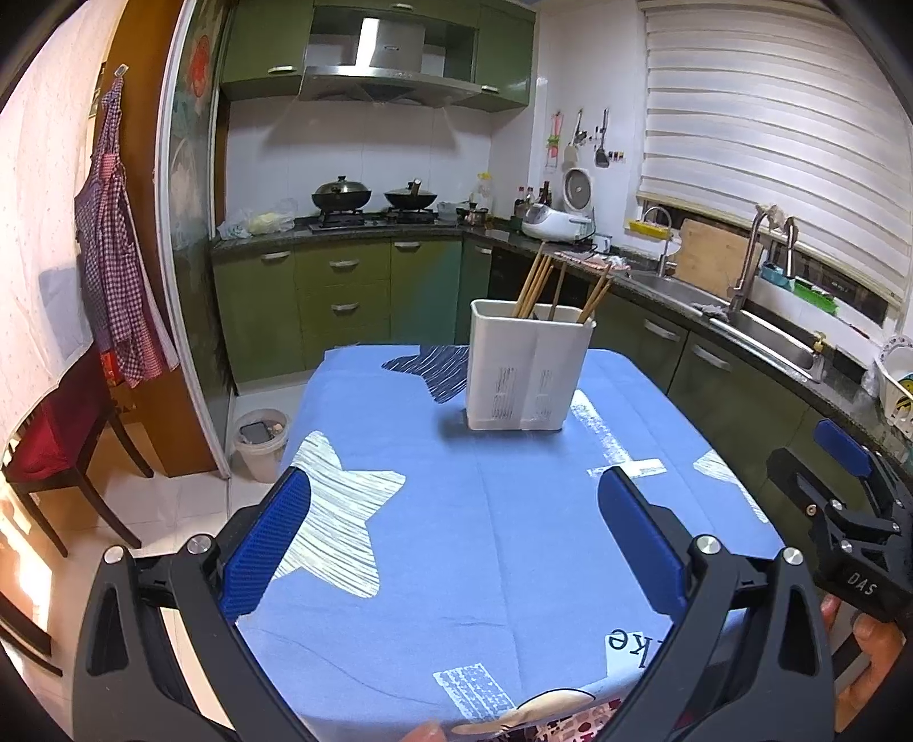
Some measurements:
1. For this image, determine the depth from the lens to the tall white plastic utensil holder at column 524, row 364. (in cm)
Around 40.6 cm.
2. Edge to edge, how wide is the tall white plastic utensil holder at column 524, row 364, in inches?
roughly 5.5 in
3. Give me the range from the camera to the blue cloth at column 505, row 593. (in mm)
Close to 259 mm.
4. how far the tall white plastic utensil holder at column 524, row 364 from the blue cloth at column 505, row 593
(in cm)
Straight line: 25.2 cm.
